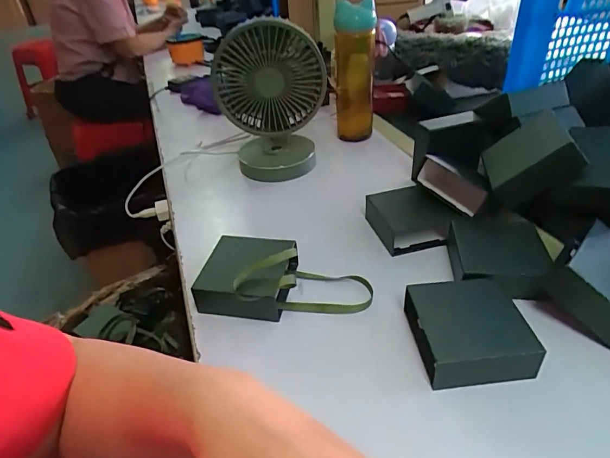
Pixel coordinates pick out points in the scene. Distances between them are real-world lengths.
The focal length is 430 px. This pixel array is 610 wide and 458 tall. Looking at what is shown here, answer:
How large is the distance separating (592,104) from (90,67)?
48.99 inches

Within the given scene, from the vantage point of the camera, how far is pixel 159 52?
1174mm

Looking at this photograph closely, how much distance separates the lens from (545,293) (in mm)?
428

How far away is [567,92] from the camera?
588 mm

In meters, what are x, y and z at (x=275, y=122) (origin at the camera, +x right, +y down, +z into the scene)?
(-0.049, -0.176, 0.704)

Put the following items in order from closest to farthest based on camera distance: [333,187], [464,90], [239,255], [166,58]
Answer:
[239,255] < [333,187] < [464,90] < [166,58]

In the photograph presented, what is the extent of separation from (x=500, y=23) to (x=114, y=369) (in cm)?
121.1

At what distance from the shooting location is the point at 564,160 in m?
0.452

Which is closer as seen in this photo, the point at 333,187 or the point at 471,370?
the point at 471,370

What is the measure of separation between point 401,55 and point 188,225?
63.0cm

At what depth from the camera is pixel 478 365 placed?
1.143 ft

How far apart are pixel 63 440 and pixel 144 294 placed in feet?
2.240

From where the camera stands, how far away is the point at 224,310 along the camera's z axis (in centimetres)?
43.5

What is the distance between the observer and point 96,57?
128.1 centimetres

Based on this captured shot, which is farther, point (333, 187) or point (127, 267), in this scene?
point (127, 267)

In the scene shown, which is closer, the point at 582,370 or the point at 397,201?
the point at 582,370

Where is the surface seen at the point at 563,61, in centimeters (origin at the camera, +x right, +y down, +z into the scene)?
(40.4, -26.1, 66.5)

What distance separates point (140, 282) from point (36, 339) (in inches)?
27.28

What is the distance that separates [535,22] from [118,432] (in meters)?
0.707

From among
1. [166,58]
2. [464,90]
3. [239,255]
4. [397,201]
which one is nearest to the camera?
[239,255]

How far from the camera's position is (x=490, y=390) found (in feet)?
1.187

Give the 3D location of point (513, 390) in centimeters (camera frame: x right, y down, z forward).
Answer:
(17.6, 13.7, 36.0)

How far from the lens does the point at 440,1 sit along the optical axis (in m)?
1.138
